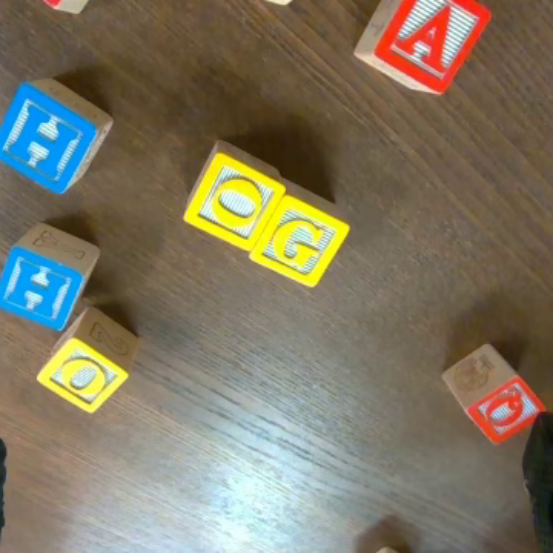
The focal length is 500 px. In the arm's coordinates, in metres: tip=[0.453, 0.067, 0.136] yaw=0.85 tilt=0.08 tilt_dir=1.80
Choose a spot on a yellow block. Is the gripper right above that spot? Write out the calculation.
Yellow block: at (304, 232)
Spot straight below the gripper: (234, 251)
Gap right in the picture ≈ 0.027 m
Gap up in the picture ≈ 0.008 m
Picture right, in the arm's axes = (cos(yaw), sin(yaw)) = (cos(0.85), sin(0.85)) = (0.660, 0.751)
Picture up, in the arm's axes = (-sin(yaw), cos(yaw)) = (-0.751, 0.660)
Move = gap right × picture right + gap up × picture up = 0.027 × (0.660, 0.751) + 0.008 × (-0.751, 0.660) = (0.012, 0.026) m
New position = tip + move = (0.453, 0.067) + (0.012, 0.026) = (0.465, 0.093) m
Distance to move = √(0.012² + 0.026²) = 0.029 m
Lined up (within 0.02 m)? 0.029 ≥ 0.02, so no
